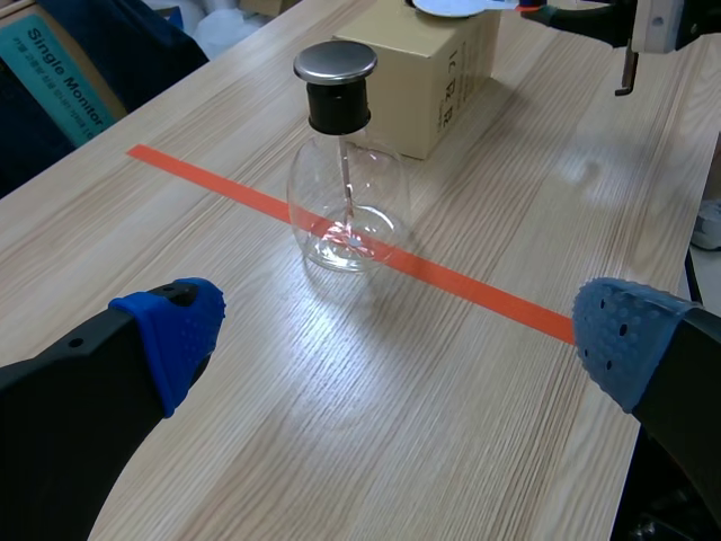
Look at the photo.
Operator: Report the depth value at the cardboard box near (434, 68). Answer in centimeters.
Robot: 36.2 centimeters
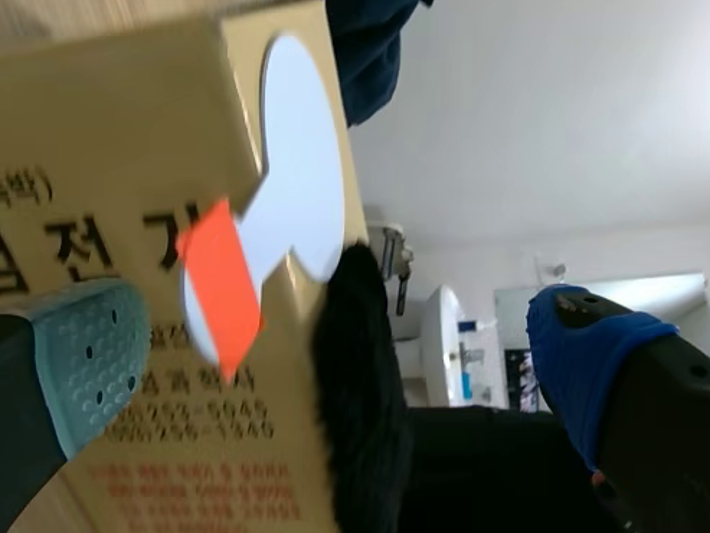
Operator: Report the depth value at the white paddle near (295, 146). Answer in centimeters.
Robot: 15.3 centimeters
